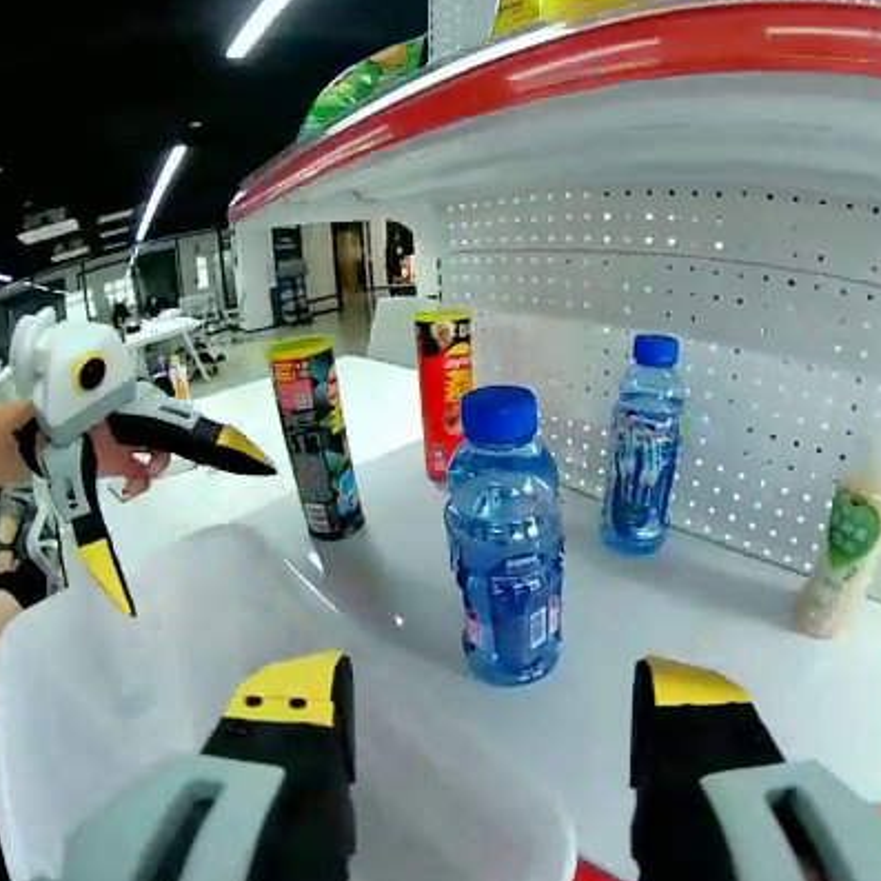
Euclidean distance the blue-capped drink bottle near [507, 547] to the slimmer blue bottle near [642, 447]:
192 millimetres
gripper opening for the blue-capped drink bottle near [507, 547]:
64 millimetres
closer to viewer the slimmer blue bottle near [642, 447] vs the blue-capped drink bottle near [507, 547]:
The blue-capped drink bottle
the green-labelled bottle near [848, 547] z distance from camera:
273 millimetres
